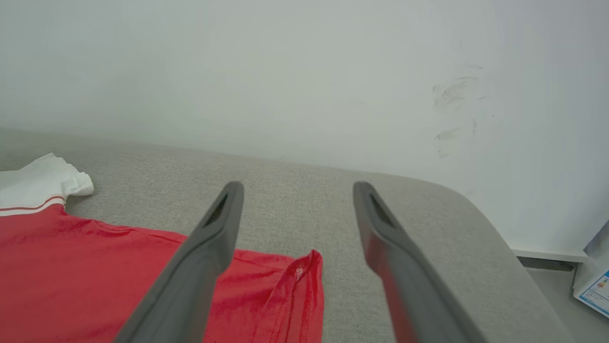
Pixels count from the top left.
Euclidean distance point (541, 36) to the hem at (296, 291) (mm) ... 615
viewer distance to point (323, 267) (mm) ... 279
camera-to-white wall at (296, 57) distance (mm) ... 545
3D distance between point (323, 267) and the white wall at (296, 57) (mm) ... 418
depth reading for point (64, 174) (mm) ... 338
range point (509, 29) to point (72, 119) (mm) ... 953
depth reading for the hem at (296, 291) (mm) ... 248
